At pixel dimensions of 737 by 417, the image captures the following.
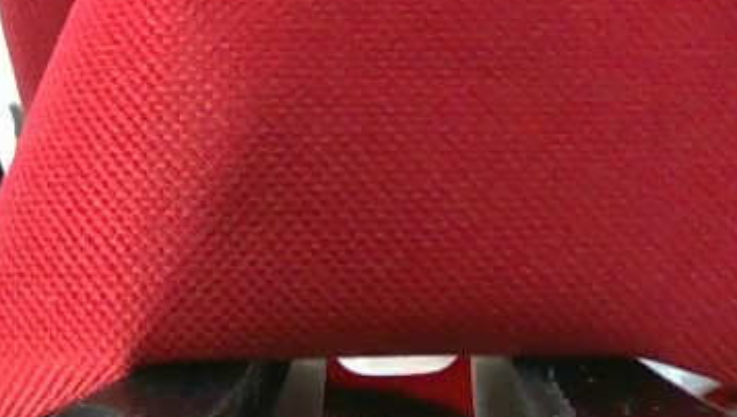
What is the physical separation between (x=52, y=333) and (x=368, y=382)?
101 millimetres

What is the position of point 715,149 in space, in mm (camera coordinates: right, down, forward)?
(38, -6, 96)

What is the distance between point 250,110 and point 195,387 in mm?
29

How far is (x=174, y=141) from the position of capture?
94mm

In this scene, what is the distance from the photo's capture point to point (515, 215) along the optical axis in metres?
0.10

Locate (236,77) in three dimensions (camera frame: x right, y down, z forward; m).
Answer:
(-0.014, -0.014, 0.094)

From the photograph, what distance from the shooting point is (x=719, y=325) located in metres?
0.10

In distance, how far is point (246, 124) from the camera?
95mm

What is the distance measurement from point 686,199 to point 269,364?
0.159 feet

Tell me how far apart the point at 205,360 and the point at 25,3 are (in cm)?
7.3

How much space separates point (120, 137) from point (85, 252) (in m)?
0.01

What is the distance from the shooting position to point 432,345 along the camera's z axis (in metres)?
0.10

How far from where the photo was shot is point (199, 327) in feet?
0.32

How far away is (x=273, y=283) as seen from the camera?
97mm

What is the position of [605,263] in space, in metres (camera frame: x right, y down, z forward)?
(0.026, 0.006, 0.097)

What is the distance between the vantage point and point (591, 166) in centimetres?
9.7

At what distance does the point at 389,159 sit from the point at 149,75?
27mm

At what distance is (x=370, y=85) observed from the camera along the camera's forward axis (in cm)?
9.6
